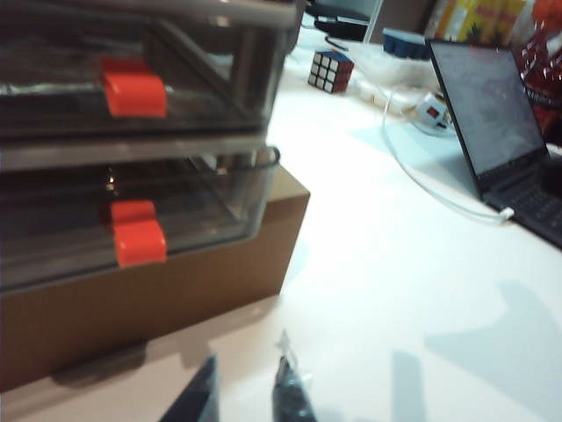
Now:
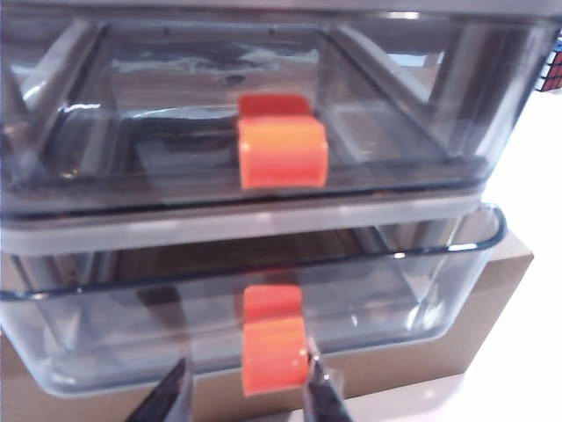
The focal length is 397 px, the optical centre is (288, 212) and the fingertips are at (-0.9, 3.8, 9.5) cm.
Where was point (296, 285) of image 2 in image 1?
[149, 201]
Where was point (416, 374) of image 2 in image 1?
[243, 295]
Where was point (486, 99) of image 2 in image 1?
[259, 80]
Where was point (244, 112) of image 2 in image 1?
[106, 70]
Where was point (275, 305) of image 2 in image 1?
[135, 214]
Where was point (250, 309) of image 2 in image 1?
[117, 217]
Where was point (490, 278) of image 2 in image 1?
[284, 211]
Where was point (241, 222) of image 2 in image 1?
[107, 150]
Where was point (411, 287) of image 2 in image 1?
[231, 213]
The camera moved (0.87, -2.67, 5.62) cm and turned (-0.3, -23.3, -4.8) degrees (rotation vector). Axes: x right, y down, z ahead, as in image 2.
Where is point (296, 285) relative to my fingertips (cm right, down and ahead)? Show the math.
In image 1: (149, 201)
Lens distortion: small
With the camera's turn undone = (149, 201) rotated by (0.3, 23.3, 4.8) degrees = (317, 195)
Shift in y = 195 − 285 = -90 px
Pixels from centre = 195 − 212 = -17 px
Depth = (focal length × move down − pixels from centre × move ahead) ÷ shift = (397 × (-2.67) − (-17) × 5.62) ÷ (-90) = (-1059.99 − (-95.54)) ÷ (-90) = -964.45 ÷ (-90) = 10.7 cm
Right of the camera = (x − centre x) × depth ÷ focal length = (296 − 288) × 10.7 ÷ 397 = 0.2 cm
Down from the camera = (y − centre y) × depth ÷ focal length = (285 − 212) × 10.7 ÷ 397 = 2.0 cm
From the fingertips = (right, down, depth) − fingertips = (0.2, 2.0, 10.7) − (-0.9, 3.8, 9.5) = (1.1, -1.8, 1.2) cm
Would closing now pinch that exact spot? no
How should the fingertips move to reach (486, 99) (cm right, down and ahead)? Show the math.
In image 1: (259, 80)
Lens distortion: small
With the camera's turn undone = (259, 80) rotated by (0.3, 23.3, 4.8) degrees = (438, 74)
Shift in x = 438 − 486 = -48 px
Pixels from centre = 438 − 288 = 150 px
Depth = (focal length × move right − pixels from centre × move ahead) ÷ shift = (397 × 0.87 − 150 × 5.62) ÷ (-48) = (345.39 − 843) ÷ (-48) = -497.61 ÷ (-48) = 10.4 cm
Right of the camera = (x − centre x) × depth ÷ focal length = (486 − 288) × 10.4 ÷ 397 = 5.2 cm
Down from the camera = (y − centre y) × depth ÷ focal length = (99 − 212) × 10.4 ÷ 397 = -3.0 cm
From the fingertips = (right, down, depth) − fingertips = (5.2, -3.0, 10.4) − (-0.9, 3.8, 9.5) = (6.1, -6.8, 0.9) cm
Would closing now pinch that exact spot? no
